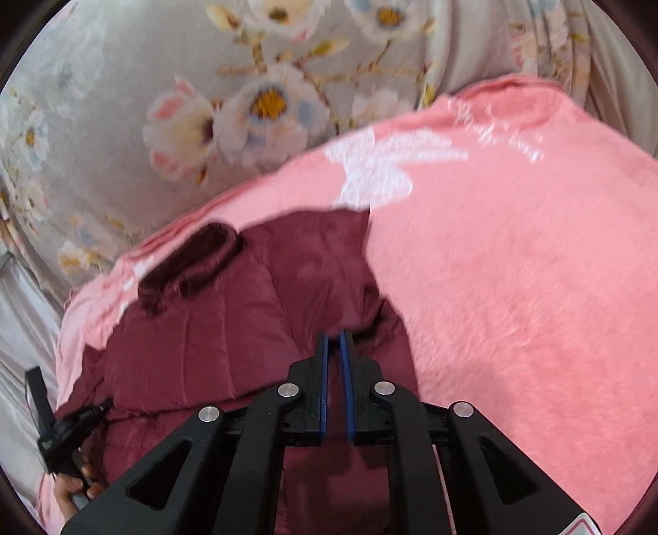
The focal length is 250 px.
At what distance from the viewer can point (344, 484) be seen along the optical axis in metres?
0.094

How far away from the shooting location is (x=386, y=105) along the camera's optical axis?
44.1 centimetres

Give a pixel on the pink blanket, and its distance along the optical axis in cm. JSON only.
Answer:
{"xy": [514, 268], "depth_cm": 15.5}

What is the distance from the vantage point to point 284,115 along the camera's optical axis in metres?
0.423

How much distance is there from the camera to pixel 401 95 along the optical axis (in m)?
0.422

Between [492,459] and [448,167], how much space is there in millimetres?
325

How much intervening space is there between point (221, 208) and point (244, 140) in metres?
0.151

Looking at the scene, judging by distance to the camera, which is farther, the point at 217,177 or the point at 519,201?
the point at 217,177

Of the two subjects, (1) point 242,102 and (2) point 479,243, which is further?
(1) point 242,102

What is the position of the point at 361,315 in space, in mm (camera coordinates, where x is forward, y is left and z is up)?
(150, -18, -24)

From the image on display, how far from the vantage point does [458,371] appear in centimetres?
12.9

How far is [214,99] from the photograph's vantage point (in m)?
0.344

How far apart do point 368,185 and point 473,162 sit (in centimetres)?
14.9

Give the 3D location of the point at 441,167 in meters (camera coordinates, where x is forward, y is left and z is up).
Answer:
(0.289, -0.144, 0.141)

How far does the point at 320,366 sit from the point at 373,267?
5.62 inches

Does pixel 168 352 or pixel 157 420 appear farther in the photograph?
pixel 168 352

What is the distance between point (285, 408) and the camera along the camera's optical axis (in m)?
0.070

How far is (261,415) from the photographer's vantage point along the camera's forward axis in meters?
0.064
